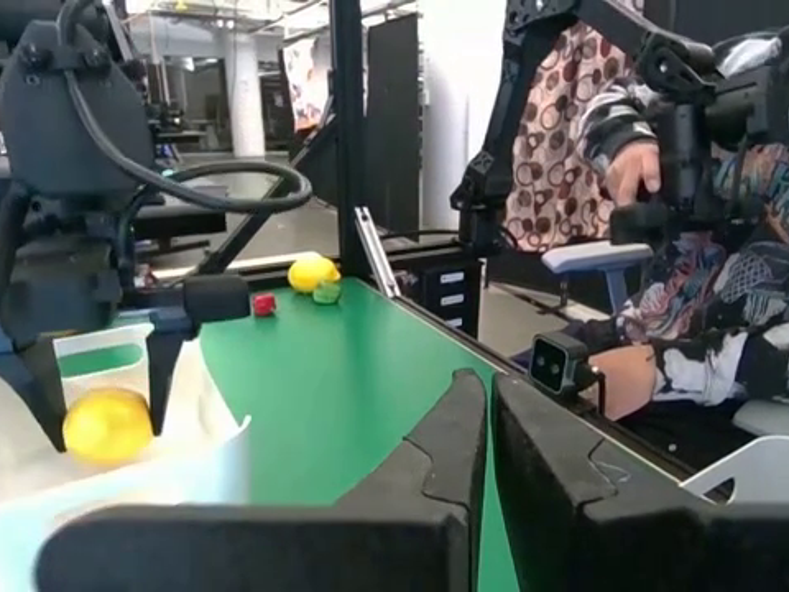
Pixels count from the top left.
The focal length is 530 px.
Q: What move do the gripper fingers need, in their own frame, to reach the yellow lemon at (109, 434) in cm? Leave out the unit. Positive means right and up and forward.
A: [-21.4, -13.2, 17.9]
